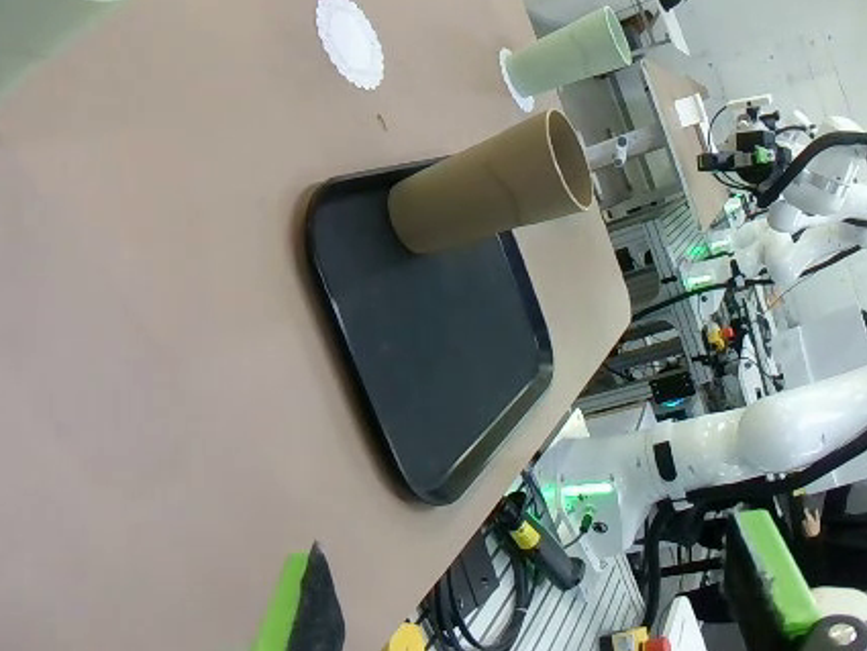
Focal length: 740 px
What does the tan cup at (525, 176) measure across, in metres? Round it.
~0.07 metres

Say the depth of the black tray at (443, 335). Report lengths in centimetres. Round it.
~64 centimetres

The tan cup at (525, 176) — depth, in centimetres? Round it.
~55 centimetres

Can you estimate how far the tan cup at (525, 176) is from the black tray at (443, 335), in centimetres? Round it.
~17 centimetres

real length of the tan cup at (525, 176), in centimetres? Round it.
~17 centimetres

